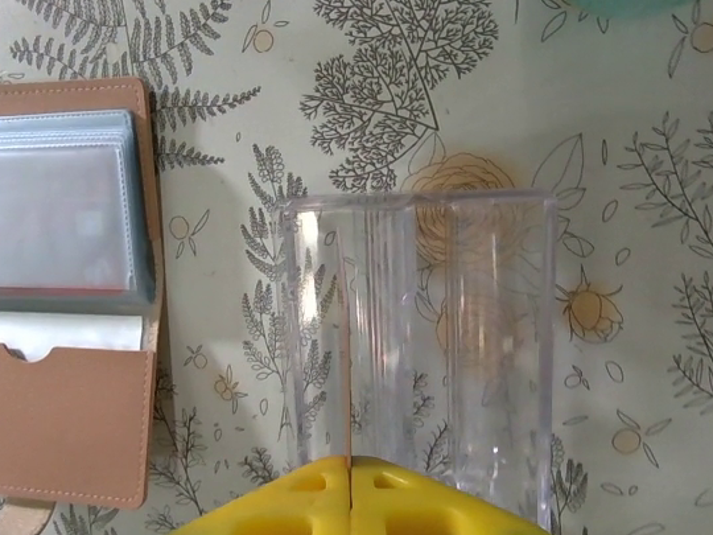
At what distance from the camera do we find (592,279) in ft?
0.572

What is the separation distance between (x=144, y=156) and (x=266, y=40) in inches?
2.37

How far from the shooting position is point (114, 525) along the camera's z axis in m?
0.216

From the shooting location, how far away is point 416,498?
2.84 inches

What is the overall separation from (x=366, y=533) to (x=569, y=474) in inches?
5.82

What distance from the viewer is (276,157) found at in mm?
185

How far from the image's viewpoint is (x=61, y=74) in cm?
19.3

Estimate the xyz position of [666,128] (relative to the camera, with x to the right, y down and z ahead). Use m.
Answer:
(0.098, -0.044, 0.165)

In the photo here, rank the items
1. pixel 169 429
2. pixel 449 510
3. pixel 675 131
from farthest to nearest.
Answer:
pixel 169 429 > pixel 675 131 > pixel 449 510

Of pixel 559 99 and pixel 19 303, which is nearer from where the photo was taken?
pixel 559 99

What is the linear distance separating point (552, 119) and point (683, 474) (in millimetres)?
130

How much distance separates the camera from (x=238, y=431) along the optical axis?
0.201 m

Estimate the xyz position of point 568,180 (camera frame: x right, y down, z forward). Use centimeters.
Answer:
(7.0, -2.9, 17.2)

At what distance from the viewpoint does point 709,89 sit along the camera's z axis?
16.2 cm

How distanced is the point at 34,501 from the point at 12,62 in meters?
0.171

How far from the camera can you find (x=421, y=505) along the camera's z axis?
70 mm

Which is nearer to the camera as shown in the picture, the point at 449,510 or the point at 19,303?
the point at 449,510

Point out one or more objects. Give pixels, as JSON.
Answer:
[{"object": "clear plastic box", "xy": [420, 338]}]
